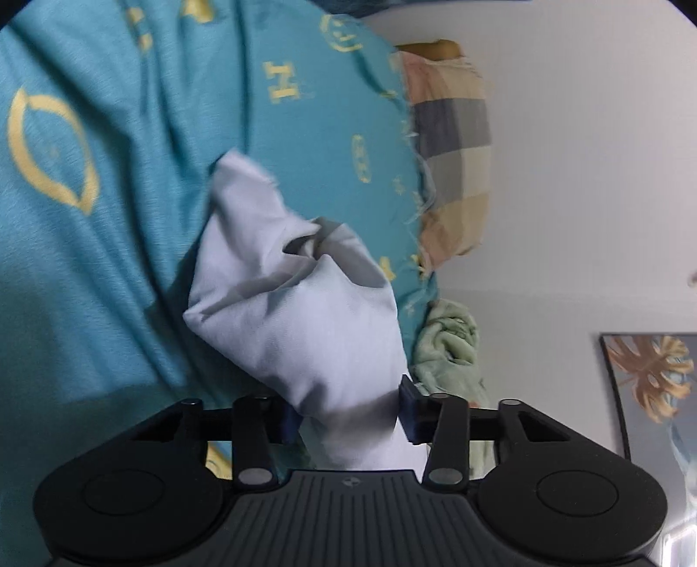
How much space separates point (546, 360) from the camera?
1.108m

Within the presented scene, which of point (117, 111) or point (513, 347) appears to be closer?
point (117, 111)

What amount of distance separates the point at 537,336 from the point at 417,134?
3.115 ft

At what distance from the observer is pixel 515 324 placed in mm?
1298

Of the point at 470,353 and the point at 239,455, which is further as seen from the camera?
the point at 470,353

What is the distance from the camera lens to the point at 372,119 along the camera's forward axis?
1.551ft

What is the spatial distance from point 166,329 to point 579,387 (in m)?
1.290

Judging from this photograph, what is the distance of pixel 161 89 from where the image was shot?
0.380 ft

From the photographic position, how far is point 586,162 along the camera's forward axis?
3.143 feet

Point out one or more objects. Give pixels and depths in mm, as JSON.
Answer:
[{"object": "bed", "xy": [109, 262], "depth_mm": 107}]

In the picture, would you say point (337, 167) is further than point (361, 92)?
No

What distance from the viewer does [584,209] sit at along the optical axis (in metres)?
1.083

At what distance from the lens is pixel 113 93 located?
0.087 m

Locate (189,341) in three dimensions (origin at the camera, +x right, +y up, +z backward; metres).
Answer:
(-0.080, -0.018, -0.148)

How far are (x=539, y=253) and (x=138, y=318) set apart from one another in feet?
4.974

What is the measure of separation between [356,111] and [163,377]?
428 mm

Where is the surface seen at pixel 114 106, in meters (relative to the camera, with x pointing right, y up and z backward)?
(-0.100, 0.084, -0.090)

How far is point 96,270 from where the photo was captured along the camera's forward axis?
102 mm
